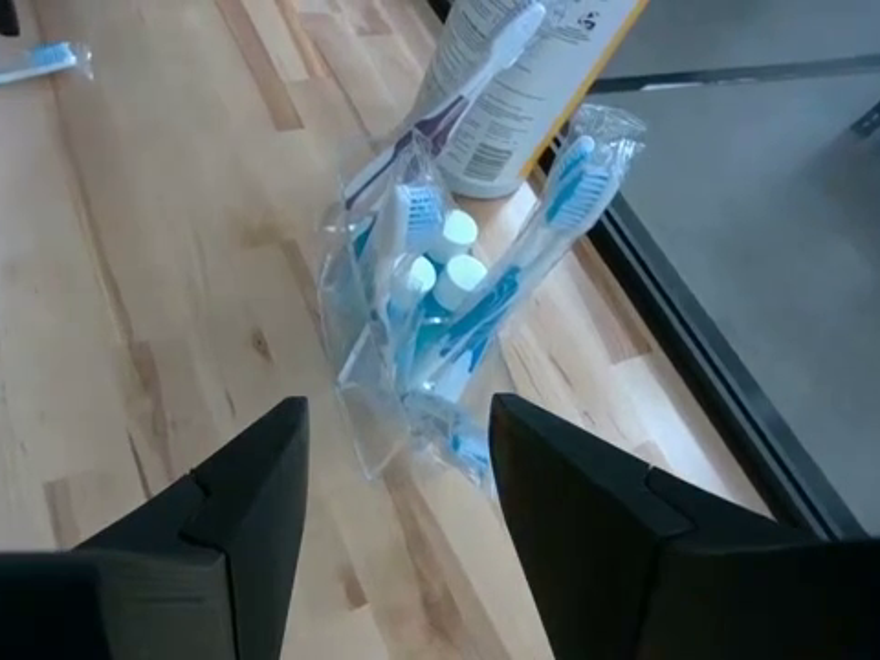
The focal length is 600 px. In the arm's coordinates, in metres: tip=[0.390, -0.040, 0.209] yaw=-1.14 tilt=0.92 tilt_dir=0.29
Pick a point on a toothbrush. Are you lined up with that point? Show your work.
Toothbrush: at (50, 57)
Going straight down, the gripper lands at: (292, 592)
Gap right in the image ≈ -0.196 m
Gap up in the image ≈ 0.343 m
Image right, in the arm's axes = (cos(yaw), sin(yaw)) = (cos(-1.14), sin(-1.14)) = (0.418, -0.909)
Image up, in the arm's axes = (-sin(yaw), cos(yaw)) = (0.909, 0.418)
Move = gap right × image right + gap up × image up = -0.196 × (0.418, -0.909) + 0.343 × (0.909, 0.418) = (0.230, 0.322) m
Target = tip + move = (0.390, -0.040) + (0.230, 0.322) = (0.620, 0.282) m
Length of the move = √(0.230² + 0.322²) = 0.396 m
Lined up (within 0.02 m)? 0.396 ≥ 0.02, so no
